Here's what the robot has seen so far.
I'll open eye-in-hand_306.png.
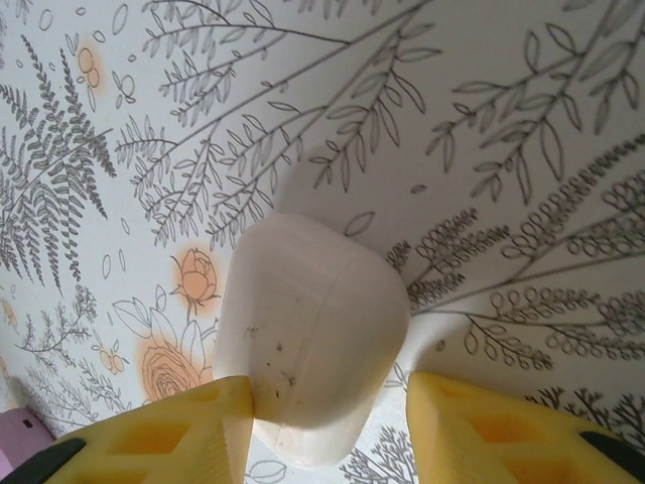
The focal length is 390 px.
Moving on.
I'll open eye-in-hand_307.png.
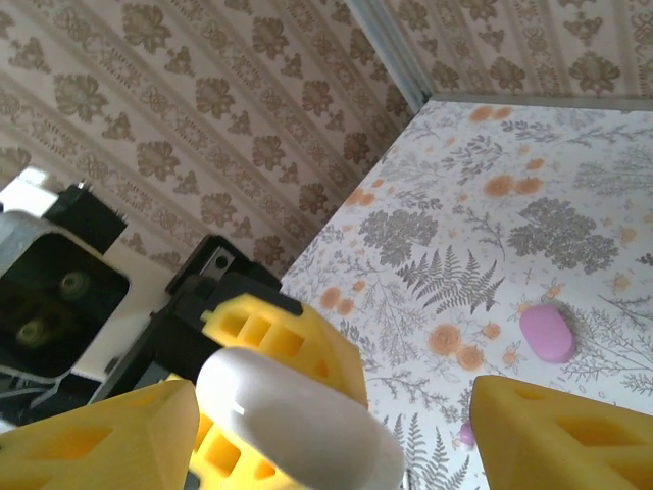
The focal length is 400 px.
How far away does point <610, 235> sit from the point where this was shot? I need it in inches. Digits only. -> 17.1
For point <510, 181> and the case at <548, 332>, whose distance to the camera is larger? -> point <510, 181>
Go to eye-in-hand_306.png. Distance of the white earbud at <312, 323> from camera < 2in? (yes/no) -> no
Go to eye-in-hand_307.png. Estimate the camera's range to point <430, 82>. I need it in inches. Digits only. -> 32.6
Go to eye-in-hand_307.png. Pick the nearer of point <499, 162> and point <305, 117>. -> point <499, 162>
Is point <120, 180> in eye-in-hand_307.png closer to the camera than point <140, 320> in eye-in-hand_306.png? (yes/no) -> no
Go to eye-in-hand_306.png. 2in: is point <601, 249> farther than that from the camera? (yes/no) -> yes
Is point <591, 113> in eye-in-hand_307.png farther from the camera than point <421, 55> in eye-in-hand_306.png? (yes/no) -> yes
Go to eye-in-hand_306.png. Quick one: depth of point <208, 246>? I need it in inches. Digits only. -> 4.8
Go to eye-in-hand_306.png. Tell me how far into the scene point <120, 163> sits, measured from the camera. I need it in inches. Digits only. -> 5.4
